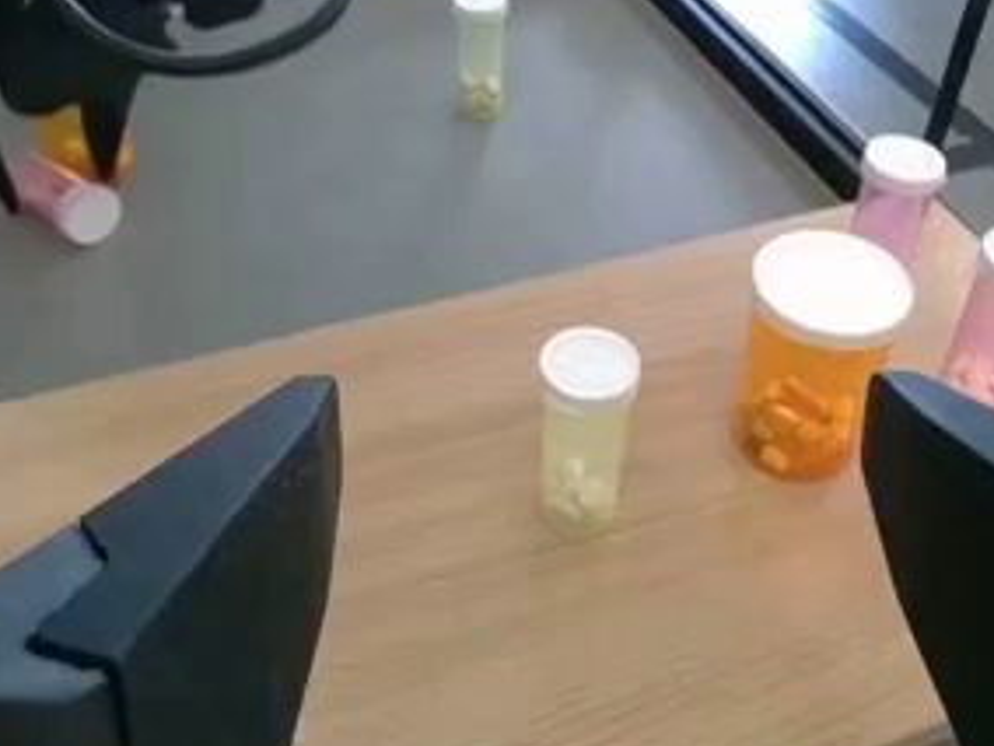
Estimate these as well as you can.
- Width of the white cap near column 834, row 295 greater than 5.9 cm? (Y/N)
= N.
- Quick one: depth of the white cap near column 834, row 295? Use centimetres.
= 31.6
